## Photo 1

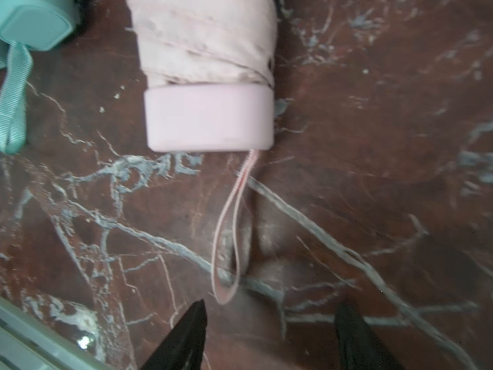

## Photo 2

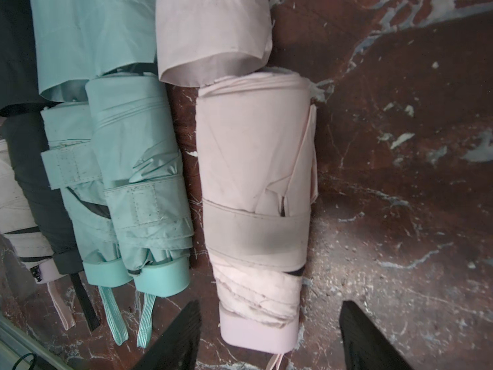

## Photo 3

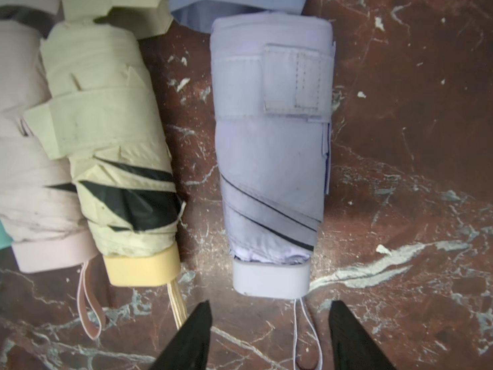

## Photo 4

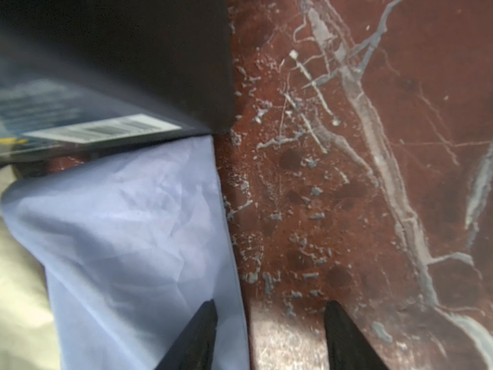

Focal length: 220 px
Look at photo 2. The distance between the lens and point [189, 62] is 0.133 meters.
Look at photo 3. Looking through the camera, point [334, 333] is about 0.084 meters away.
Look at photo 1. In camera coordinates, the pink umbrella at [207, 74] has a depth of 0.086 meters.
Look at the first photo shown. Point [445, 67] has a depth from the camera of 0.076 meters.
